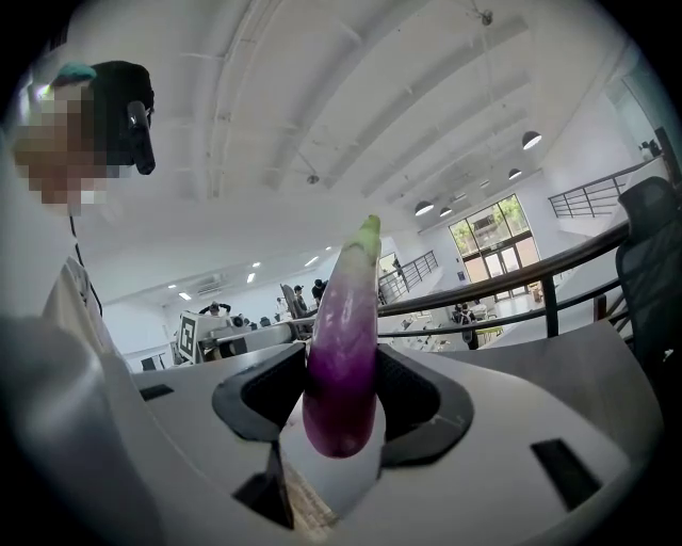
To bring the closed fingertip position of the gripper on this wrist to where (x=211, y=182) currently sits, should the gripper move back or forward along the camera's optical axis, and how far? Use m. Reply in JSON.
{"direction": "forward", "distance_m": 1.876}

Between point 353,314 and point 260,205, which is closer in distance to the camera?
point 353,314

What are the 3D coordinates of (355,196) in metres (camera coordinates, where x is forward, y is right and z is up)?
(4.755, 0.369, 2.116)

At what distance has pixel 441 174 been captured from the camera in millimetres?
4629

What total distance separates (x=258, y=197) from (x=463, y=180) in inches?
277.36

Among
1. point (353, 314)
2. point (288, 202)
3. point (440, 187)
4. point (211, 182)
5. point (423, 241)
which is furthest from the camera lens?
point (423, 241)

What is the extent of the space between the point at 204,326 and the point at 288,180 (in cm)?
361.3

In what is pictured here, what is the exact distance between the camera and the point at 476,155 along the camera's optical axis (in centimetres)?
385.4

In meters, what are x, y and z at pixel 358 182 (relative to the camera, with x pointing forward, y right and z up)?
(4.348, 0.437, 2.376)

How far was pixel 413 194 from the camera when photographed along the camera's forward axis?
5.342 metres

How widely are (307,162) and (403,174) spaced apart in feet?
9.929

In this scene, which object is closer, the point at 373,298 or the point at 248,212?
the point at 373,298

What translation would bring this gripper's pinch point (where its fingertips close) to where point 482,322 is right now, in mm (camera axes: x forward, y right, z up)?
(581, 761, -261)

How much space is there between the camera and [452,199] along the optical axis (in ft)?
18.808

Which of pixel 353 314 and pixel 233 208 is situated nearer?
pixel 353 314

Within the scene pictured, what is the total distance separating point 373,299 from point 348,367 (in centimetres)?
4.3

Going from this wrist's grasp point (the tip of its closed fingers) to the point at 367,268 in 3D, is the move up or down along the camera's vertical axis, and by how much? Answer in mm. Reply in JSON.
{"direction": "up", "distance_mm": 51}

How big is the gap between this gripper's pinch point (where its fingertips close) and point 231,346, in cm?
15.6

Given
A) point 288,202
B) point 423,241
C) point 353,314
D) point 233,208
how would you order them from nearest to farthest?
point 353,314 → point 233,208 → point 288,202 → point 423,241

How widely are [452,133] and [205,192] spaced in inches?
224.82

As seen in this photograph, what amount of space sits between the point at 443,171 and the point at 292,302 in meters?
6.106

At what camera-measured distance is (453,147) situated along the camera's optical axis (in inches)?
140.14

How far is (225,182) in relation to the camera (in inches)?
90.80

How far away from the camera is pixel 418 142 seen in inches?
132.92

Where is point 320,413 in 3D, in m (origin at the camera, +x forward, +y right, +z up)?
(0.075, -0.014, -0.088)

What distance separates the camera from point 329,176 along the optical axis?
3.548 m

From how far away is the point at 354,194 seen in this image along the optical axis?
4742 millimetres
